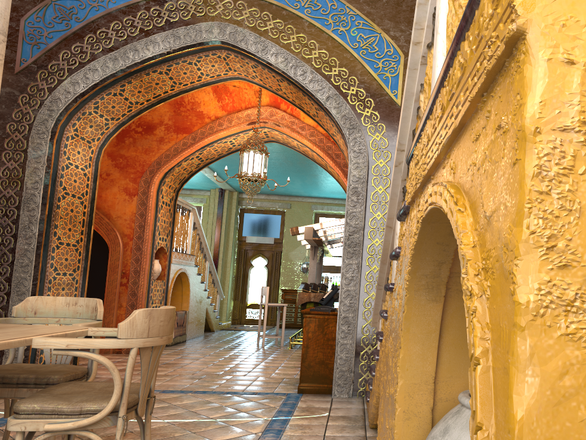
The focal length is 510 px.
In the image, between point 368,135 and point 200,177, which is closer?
point 368,135

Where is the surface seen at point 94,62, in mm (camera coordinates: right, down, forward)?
(-2375, -1893, 7088)

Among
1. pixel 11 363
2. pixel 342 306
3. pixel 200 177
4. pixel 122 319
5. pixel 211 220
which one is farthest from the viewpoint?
pixel 211 220

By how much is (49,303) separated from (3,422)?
5.01 feet

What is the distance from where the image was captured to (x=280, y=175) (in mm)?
14844

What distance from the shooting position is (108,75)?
7.15 meters

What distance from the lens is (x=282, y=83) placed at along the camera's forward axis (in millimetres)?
7305

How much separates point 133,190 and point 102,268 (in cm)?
183

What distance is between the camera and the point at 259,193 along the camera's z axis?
17976mm

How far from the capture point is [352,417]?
5.20 meters

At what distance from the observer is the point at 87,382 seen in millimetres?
3492

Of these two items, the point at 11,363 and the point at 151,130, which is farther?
the point at 151,130

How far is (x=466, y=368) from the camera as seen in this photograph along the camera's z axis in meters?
2.07

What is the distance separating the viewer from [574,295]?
67 cm

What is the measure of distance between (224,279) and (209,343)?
559 centimetres

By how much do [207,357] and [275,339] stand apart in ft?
8.59

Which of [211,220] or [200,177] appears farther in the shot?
[211,220]

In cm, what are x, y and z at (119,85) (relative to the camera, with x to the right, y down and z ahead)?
(-218, -170, 732)

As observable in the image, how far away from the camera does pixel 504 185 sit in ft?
2.65

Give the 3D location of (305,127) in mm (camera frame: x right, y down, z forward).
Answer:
(220, -1757, 10048)

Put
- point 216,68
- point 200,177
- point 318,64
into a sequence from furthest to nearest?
point 200,177
point 216,68
point 318,64

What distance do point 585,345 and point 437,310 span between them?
1.38 metres

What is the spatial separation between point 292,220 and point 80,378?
13.9 meters
